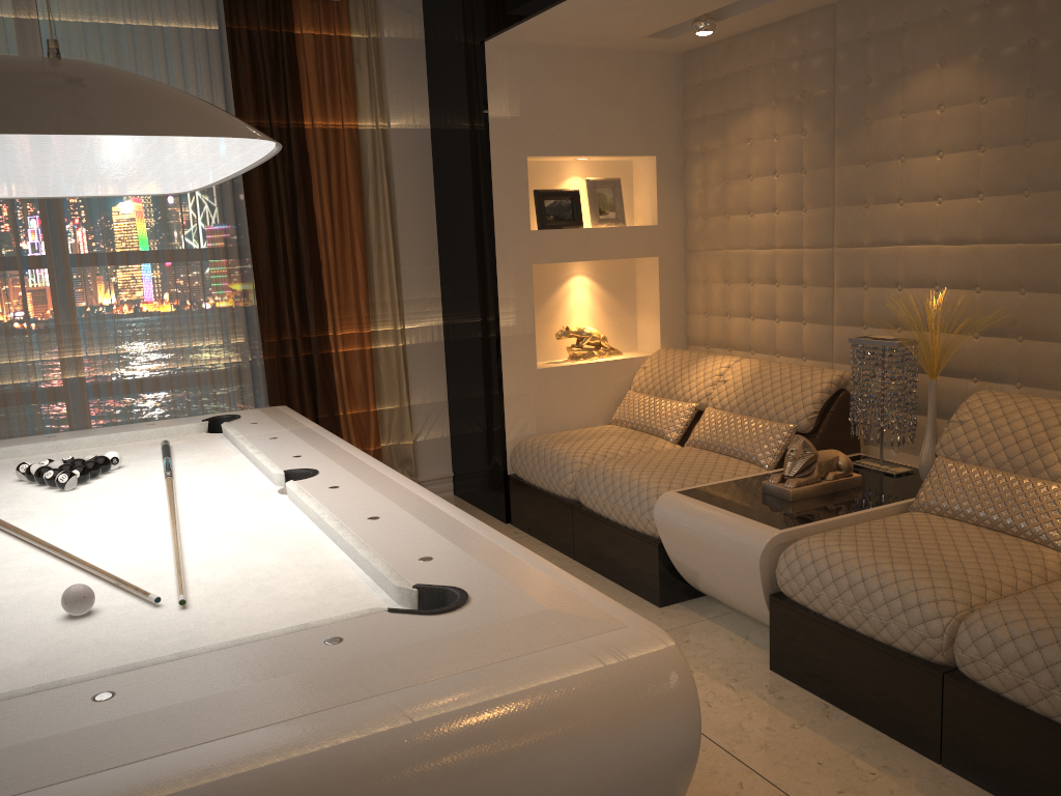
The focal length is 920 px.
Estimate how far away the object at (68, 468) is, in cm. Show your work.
Opposite edges: (16, 471), (120, 458)
Real size ≈ 31.8 cm
Size in pixels = √((120 - 16)² + (471 - 458)²) = 105 px
Depth = focal length · real size / size in pixels = 920 · 31.8 / 105 = 278.6 cm
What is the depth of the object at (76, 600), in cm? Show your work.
Opposite edges: (61, 600), (95, 600)
Real size ≈ 6.2 cm
Size in pixels = 95 - 61 = 34 px
Depth = focal length · real size / size in pixels = 920 · 6.2 / 34 = 167.8 cm
